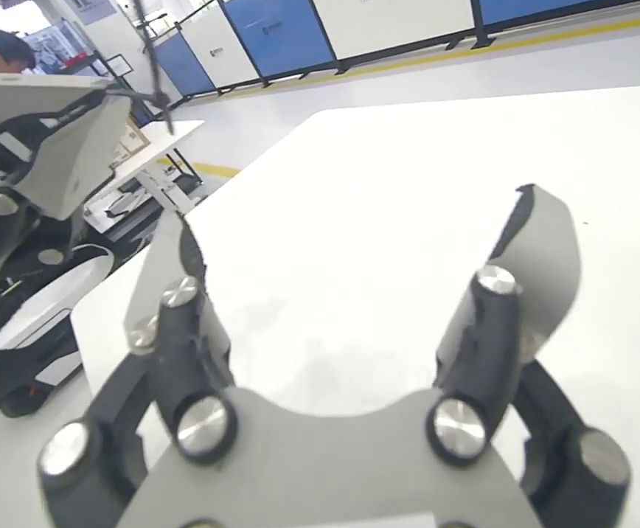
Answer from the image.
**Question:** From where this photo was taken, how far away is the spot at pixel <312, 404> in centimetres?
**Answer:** 27.8 centimetres from the camera.

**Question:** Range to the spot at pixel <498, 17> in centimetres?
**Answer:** The spot at pixel <498, 17> sits about 161.6 centimetres away.

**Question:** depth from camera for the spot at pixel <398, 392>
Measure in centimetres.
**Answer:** About 25.0 centimetres.

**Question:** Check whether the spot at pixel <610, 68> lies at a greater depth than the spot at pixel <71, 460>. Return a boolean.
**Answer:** True

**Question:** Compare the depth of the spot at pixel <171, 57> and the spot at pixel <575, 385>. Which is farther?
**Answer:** The farther one is the spot at pixel <171, 57>.

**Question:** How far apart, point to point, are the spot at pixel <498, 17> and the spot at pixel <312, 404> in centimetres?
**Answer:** About 232.9 centimetres.

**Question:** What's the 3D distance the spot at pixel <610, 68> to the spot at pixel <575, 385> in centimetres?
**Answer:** Looks like 174.1 centimetres.

